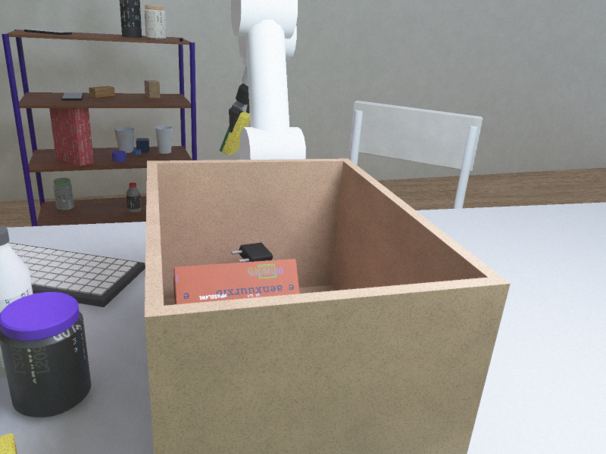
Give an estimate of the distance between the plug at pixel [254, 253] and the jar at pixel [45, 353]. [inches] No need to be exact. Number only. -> 12
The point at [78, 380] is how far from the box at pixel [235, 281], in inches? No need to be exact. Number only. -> 9
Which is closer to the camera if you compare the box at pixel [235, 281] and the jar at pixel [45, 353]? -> jar
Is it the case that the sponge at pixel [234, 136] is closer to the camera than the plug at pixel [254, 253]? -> No
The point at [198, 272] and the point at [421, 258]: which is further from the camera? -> point at [198, 272]
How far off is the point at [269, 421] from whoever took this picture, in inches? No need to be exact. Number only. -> 16
